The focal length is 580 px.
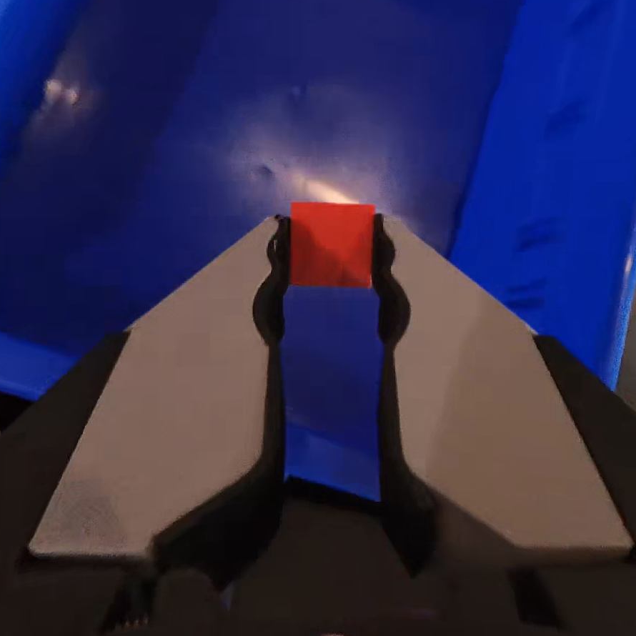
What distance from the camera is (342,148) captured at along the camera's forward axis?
24.8 cm

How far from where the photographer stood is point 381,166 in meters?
0.25

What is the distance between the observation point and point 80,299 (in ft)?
0.73

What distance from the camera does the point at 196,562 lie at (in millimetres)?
69

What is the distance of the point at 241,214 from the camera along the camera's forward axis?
237mm
